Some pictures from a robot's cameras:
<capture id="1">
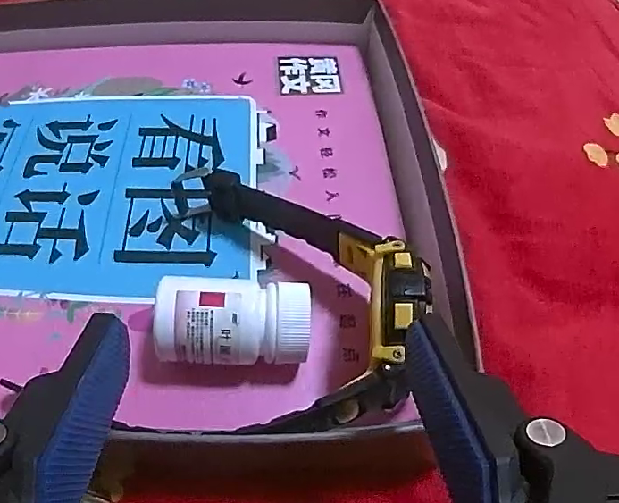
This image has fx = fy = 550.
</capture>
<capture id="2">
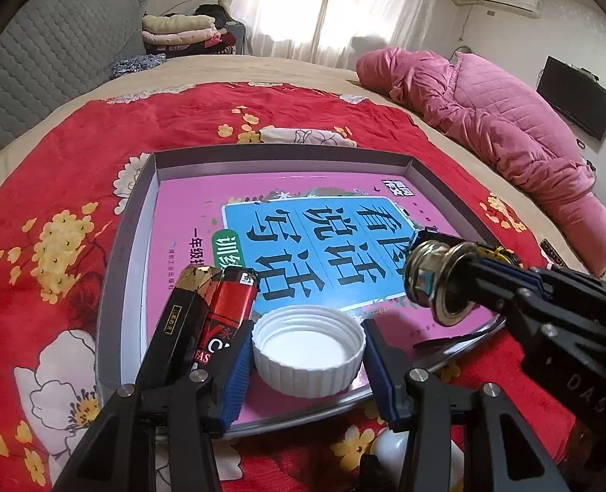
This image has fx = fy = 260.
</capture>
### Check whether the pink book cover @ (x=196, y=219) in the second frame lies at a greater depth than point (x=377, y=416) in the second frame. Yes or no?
Yes.

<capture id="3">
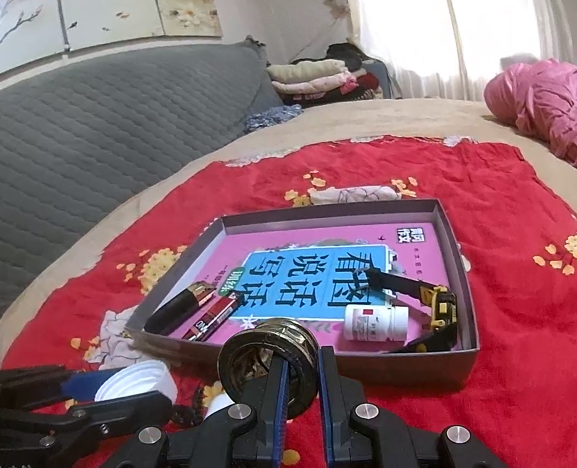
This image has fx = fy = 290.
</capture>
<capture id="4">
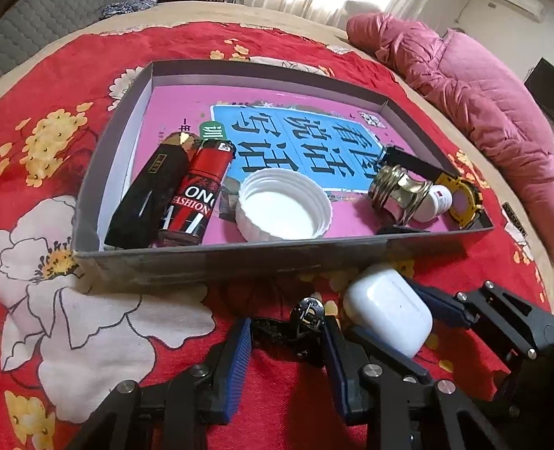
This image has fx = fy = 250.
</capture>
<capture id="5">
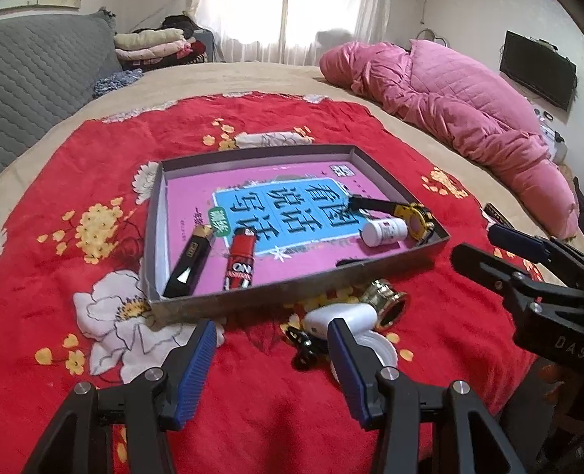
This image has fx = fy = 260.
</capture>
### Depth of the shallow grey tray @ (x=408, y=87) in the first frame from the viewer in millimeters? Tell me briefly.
The depth is 226 millimetres.

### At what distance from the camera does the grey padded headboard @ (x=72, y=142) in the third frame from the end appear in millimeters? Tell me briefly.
It's 674 millimetres away.

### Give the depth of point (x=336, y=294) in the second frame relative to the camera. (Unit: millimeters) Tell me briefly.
The depth is 159 millimetres.

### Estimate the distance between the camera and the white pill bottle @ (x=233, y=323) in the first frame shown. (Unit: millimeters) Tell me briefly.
158 millimetres or so.

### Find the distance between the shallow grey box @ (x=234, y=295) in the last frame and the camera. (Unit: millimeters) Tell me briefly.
Looks like 175 millimetres.

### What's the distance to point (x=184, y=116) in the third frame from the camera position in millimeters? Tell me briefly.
1108 millimetres from the camera.

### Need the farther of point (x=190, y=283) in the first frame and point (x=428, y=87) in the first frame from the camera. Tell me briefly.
Looks like point (x=428, y=87) in the first frame.

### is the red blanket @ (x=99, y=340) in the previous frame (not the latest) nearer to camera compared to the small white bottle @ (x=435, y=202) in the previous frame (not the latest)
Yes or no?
Yes.

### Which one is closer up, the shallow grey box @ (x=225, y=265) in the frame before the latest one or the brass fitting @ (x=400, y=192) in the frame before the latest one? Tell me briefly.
The shallow grey box sits closer.

